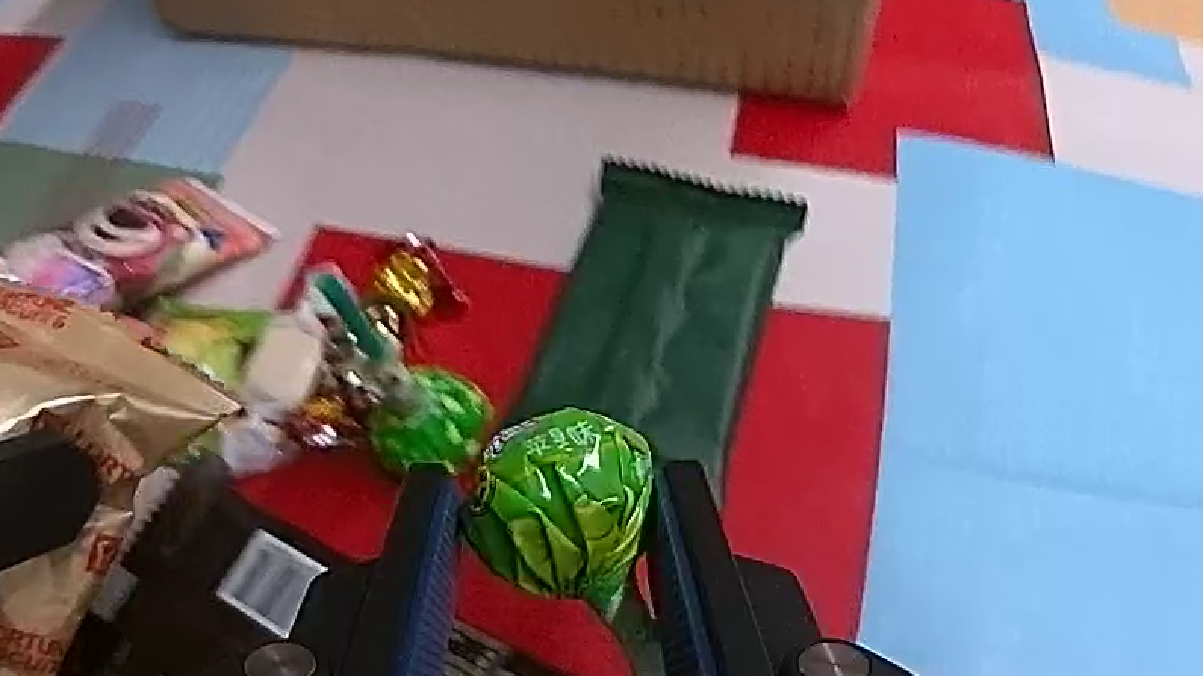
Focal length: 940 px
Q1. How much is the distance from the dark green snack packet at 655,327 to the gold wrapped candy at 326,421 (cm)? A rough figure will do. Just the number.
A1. 8

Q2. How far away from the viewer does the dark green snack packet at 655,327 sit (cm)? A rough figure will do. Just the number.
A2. 21

